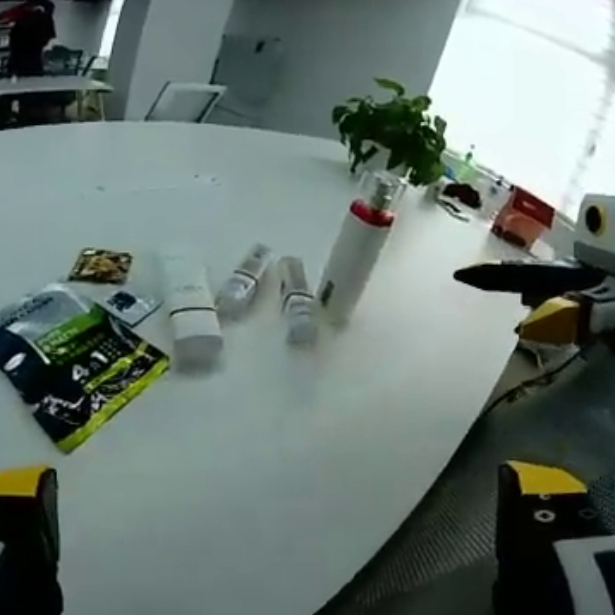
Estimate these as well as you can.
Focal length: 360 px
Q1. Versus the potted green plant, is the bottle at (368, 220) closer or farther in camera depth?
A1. closer

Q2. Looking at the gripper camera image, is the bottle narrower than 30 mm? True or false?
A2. false

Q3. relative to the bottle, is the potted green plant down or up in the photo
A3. up

